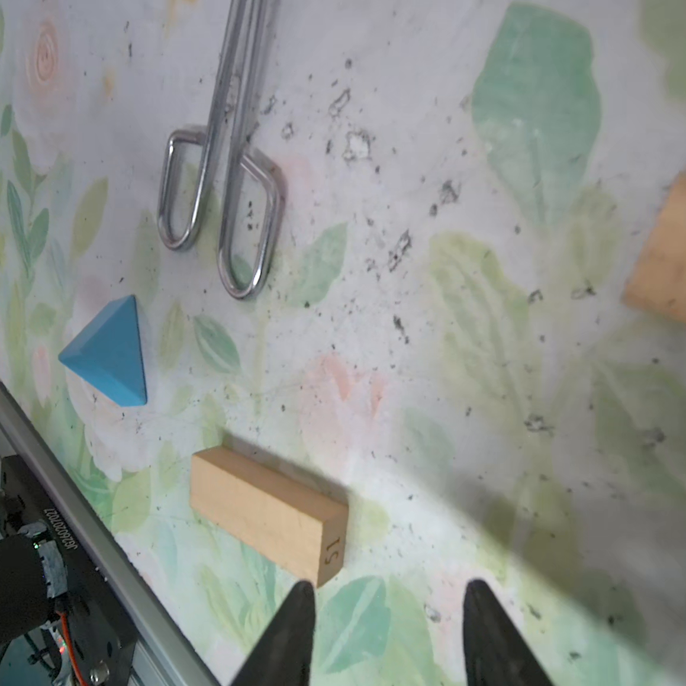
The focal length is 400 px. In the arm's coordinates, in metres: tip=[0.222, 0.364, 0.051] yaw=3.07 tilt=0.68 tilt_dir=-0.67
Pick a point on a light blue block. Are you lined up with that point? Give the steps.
Light blue block: at (101, 353)
Spot straight below the gripper: (450, 536)
Offset right in the image ≈ -0.178 m
Offset up in the image ≈ 0.050 m
Image right, in the arm's axes = (cos(yaw), sin(yaw)) = (cos(3.07), sin(3.07)) = (-0.997, 0.072)
Image up, in the arm's axes = (-sin(yaw), cos(yaw)) = (-0.072, -0.997)
Move = offset right · image right + offset up · image up = -0.178 · (-0.997, 0.072) + 0.050 · (-0.072, -0.997) = (0.174, -0.063) m
Goal = tip + move = (0.222, 0.364) + (0.174, -0.063) = (0.396, 0.301) m
Distance to move = √(0.174² + (-0.063)²) = 0.185 m
Lined up (within 0.02 m)? 0.185 ≥ 0.02, so no
